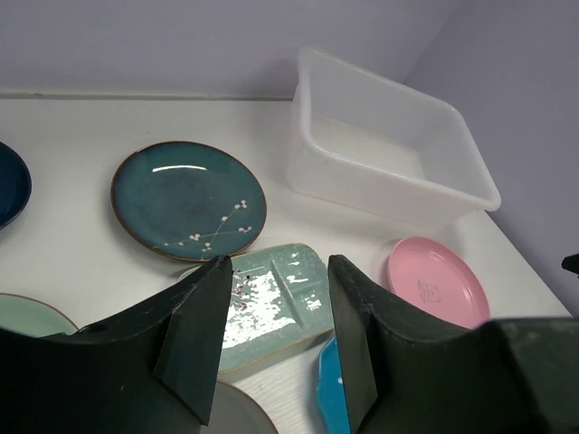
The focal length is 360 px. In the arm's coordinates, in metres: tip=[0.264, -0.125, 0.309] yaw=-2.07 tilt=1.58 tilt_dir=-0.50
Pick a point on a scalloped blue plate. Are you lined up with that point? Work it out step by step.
Scalloped blue plate: at (330, 397)
Spot straight below the gripper: (183, 410)
Gap right in the image ≈ 0.166 m
Gap up in the image ≈ 0.024 m
Image right, in the arm's axes = (cos(yaw), sin(yaw)) = (cos(-2.07), sin(-2.07)) = (-0.479, -0.878)
Image up, in the arm's axes = (-sin(yaw), cos(yaw)) = (0.878, -0.479)
Move = gap right * image right + gap up * image up = 0.166 * (-0.479, -0.878) + 0.024 * (0.878, -0.479) = (-0.058, -0.157) m
Target = tip + move = (0.264, -0.125) + (-0.058, -0.157) = (0.206, -0.282) m
Distance to move = sqrt((-0.058)^2 + (-0.157)^2) = 0.167 m
Lined up (within 0.02 m)? 0.167 >= 0.02, so no
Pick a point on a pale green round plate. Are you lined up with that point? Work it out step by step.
Pale green round plate: at (24, 316)
Spot straight below the gripper: (183, 410)
Gap right in the image ≈ -0.170 m
Gap up in the image ≈ 0.069 m
Image right, in the arm's axes = (cos(yaw), sin(yaw)) = (cos(-2.07), sin(-2.07)) = (-0.479, -0.878)
Image up, in the arm's axes = (-sin(yaw), cos(yaw)) = (0.878, -0.479)
Move = gap right * image right + gap up * image up = -0.170 * (-0.479, -0.878) + 0.069 * (0.878, -0.479) = (0.142, 0.116) m
Target = tip + move = (0.264, -0.125) + (0.142, 0.116) = (0.406, -0.009) m
Distance to move = sqrt(0.142^2 + 0.116^2) = 0.183 m
Lined up (within 0.02 m)? 0.183 >= 0.02, so no
